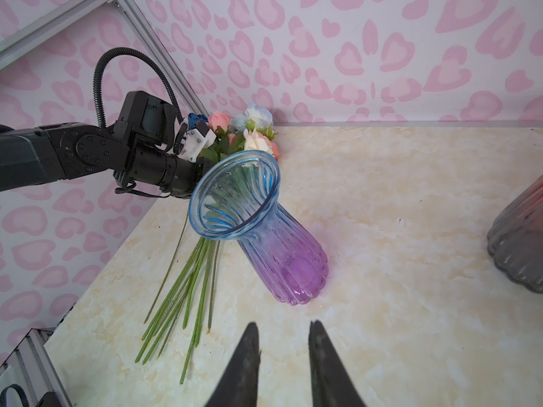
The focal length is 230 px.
Query: How far does the surface at x=61, y=132 lie from the point of view of this shot? Use cm.
Result: 28.2 centimetres
Query: I wonder if the surface at x=450, y=165 is further away from the camera than the surface at x=445, y=286.
Result: yes
Query: Tell me if the surface at x=396, y=77 is beyond 30 centimetres from the camera.
Result: yes
Query: Tell me the distance between the camera and the surface at x=284, y=226. Use cm.
Result: 25.7 centimetres
Query: Work out how far the surface at x=465, y=14 is from the camera's viewpoint. Use cm.
Result: 32.6 centimetres
Query: Depth reading at the surface at x=465, y=226? Use cm.
Result: 31.6 centimetres
